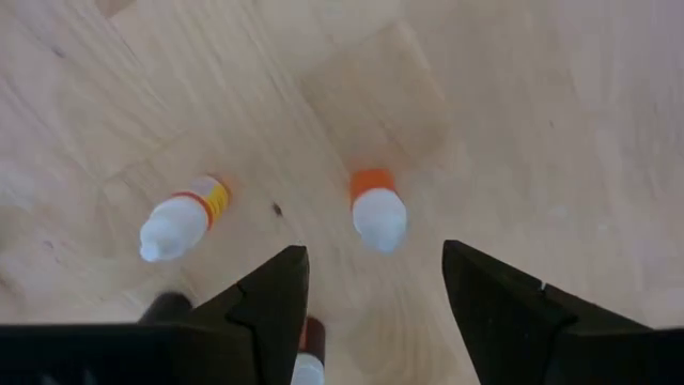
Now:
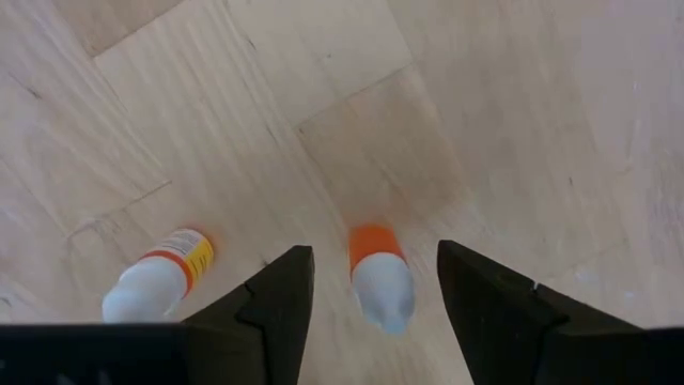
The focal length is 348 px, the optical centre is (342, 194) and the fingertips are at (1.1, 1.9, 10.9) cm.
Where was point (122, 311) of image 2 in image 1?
[158, 239]
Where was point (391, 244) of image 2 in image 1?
[387, 182]
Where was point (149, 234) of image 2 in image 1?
[170, 182]
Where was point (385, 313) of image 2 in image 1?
[380, 236]
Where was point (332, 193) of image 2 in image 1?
[333, 139]
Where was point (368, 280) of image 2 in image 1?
[365, 210]
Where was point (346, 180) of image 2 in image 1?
[345, 126]
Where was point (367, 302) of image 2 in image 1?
[365, 230]
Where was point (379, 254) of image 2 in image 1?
[376, 191]
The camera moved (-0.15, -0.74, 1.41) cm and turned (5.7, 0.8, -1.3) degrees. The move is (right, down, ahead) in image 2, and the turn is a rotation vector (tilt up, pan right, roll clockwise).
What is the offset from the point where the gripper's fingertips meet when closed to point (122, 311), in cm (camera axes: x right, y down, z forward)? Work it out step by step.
In image 1: (158, 239)
Lens distortion: small
With the camera's turn undone = (158, 239) rotated by (-5.7, -0.8, 1.3) degrees = (147, 271)
Shift in y = 271 - 311 = -40 px
Pixels from centre = 271 - 194 = 77 px
Depth = (focal length * move down - pixels from centre * move ahead) / shift = (348 * (-0.74) - 77 * 1.41) / (-40) = (-257.52 - 108.57) / (-40) = -366.09 / (-40) = 9.2 cm
Right of the camera = (x - centre x) * depth / focal length = (122 - 342) * 9.2 / 348 = -5.8 cm
Down from the camera = (y - centre y) * depth / focal length = (311 - 194) * 9.2 / 348 = 3.1 cm
Offset = (right, down, depth) - fingertips = (-5.8, 3.1, 9.2) - (1.1, 1.9, 10.9) = (-6.9, 1.2, -1.7) cm
Between the fingers? no
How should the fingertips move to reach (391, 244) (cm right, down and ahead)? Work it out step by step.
In image 1: (387, 182)
Lens distortion: small
With the camera's turn undone = (387, 182) rotated by (-5.7, -0.8, 1.3) degrees = (382, 218)
Shift in y = 218 - 244 = -26 px
Pixels from centre = 218 - 194 = 24 px
Depth = (focal length * move down - pixels from centre * move ahead) / shift = (348 * (-0.74) - 24 * 1.41) / (-26) = (-257.52 - 33.84) / (-26) = -291.36 / (-26) = 11.2 cm
Right of the camera = (x - centre x) * depth / focal length = (391 - 342) * 11.2 / 348 = 1.6 cm
Down from the camera = (y - centre y) * depth / focal length = (244 - 194) * 11.2 / 348 = 1.6 cm
Offset = (right, down, depth) - fingertips = (1.6, 1.6, 11.2) - (1.1, 1.9, 10.9) = (0.5, -0.3, 0.3) cm
Between the fingers? yes
